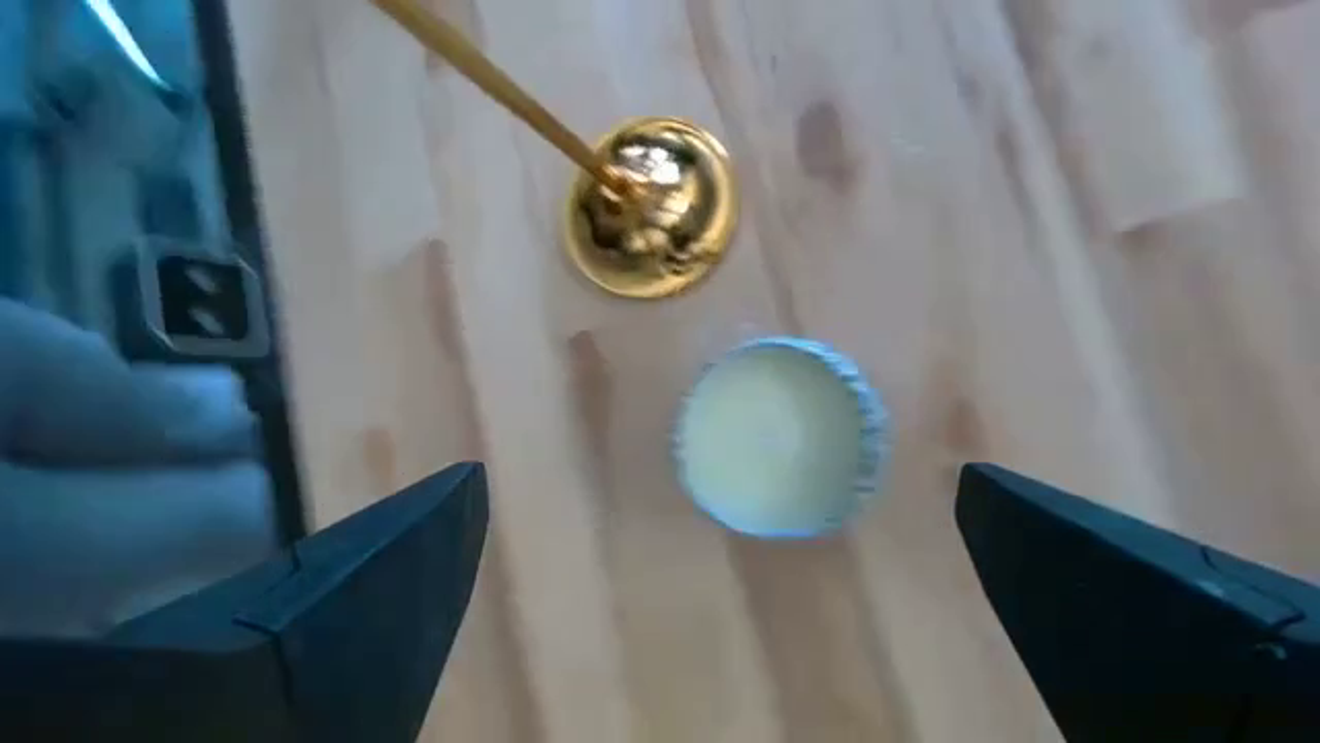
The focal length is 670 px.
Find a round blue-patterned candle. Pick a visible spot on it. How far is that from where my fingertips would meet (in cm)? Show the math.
Where the fingertips would meet: at (737, 486), depth ≈ 10.9 cm
Round blue-patterned candle: at (780, 432), depth ≈ 20.2 cm
Ahead = object depth - fingertip depth = 20.2 - 10.9 = 9.3 cm
Right of the fingertips ≈ 2.2 cm
Down from the fingertips ≈ 0.0 cm
Distance = √(ahead² + right² + down²) = √(9.3² + 2.2² + 0.0²) = 9.6 cm
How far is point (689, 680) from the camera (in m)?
0.237
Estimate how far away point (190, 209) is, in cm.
30.0
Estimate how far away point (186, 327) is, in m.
0.266
